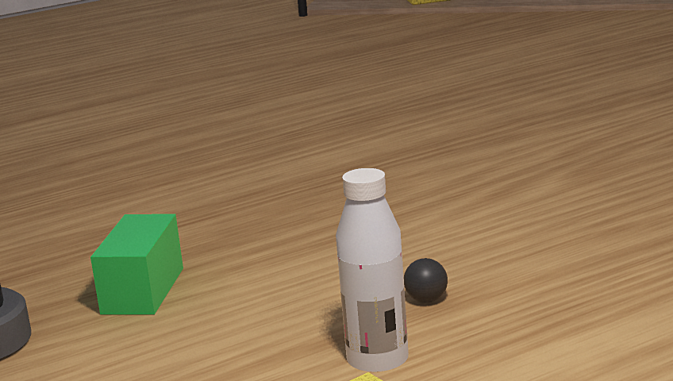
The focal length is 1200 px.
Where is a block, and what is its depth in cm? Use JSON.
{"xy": [137, 264], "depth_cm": 98.1}
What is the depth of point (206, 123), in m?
1.47
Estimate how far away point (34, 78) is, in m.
1.72
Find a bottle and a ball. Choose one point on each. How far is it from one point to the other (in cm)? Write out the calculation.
Bottle: pixel (371, 275), depth ~ 85.3 cm
Ball: pixel (425, 280), depth ~ 95.8 cm
Offset in the image plane ~ 4.8 cm
Depth offset = 95.8 - 85.3 = 10.5 cm
Straight-line distance = sqrt(offset in the image plane**2 + depth offset**2) = sqrt(4.8**2 + 10.5**2) = 11.5 cm
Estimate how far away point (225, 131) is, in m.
1.43
